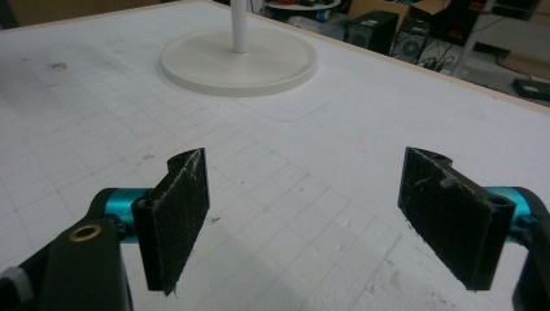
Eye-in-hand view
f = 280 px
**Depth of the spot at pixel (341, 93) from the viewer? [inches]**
The depth is 12.7 in.

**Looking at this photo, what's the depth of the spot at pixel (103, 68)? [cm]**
I'd say 35.3 cm.

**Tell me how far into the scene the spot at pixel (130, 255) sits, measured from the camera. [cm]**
About 16.6 cm.

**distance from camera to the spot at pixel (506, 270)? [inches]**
It's 6.6 in away.

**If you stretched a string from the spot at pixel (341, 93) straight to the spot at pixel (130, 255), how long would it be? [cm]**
Roughly 26.1 cm in a straight line.

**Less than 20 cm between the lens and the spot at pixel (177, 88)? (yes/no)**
No

